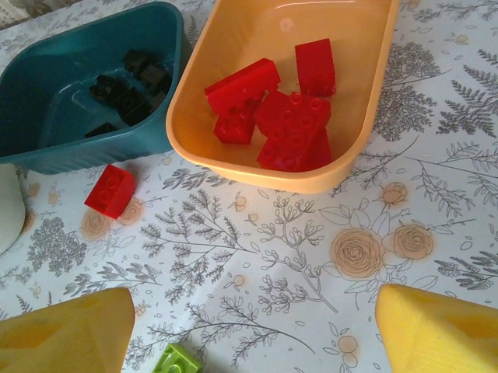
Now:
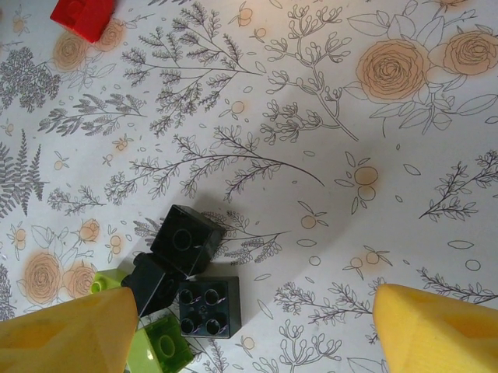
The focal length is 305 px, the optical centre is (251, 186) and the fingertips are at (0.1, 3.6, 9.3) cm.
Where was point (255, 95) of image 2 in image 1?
[252, 271]
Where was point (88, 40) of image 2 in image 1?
[113, 218]
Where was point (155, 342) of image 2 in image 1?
out of view
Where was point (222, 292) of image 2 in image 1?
out of view
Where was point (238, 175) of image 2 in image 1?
[242, 342]
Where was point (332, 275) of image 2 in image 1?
out of view
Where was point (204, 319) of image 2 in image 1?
out of view
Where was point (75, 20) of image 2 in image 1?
[106, 206]
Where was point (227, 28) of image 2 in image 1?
[227, 212]
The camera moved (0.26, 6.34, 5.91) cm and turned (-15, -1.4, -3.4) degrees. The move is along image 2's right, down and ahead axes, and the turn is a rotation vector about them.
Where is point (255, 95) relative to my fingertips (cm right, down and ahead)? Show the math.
In image 1: (252, 271)
Lens distortion: small
Corrected for the turn = (252, 271) rotated by (15, 1.4, 3.4) degrees = (257, 189)
Disparity in y = 189 - 95 = 94 px
Pixels from centre = 189 - 186 = 3 px
Depth = (focal length * move down - pixels from centre * move ahead) / disparity = (305 * 6.34 - 3 * 5.91) / 94 = (1933.7 - 17.73) / 94 = 1915.97 / 94 = 20.4 cm
Right of the camera = (x - centre x) * depth / focal length = (255 - 251) * 20.4 / 305 = 0.3 cm
Down from the camera = (y - centre y) * depth / focal length = (95 - 186) * 20.4 / 305 = -6.1 cm
Offset = (right, down, depth) - fingertips = (0.3, -6.1, 20.4) - (0.1, 3.6, 9.3) = (0.2, -9.7, 11.1) cm
Between the fingers? no
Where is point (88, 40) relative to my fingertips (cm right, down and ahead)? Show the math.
In image 1: (113, 218)
Lens distortion: small
Corrected for the turn = (113, 218) rotated by (15, 1.4, 3.4) degrees = (121, 130)
Disparity in y = 130 - 40 = 90 px
Pixels from centre = 130 - 186 = -56 px
Depth = (focal length * move down - pixels from centre * move ahead) / disparity = (305 * 6.34 - (-56) * 5.91) / 90 = (1933.7 - (-330.96)) / 90 = 2264.66 / 90 = 25.2 cm
Right of the camera ≈ -13.7 cm
Down from the camera ≈ -12.2 cm
Offset = (right, down, depth) - fingertips = (-13.7, -12.2, 25.2) - (0.1, 3.6, 9.3) = (-13.8, -15.8, 15.9) cm
Between the fingers? no
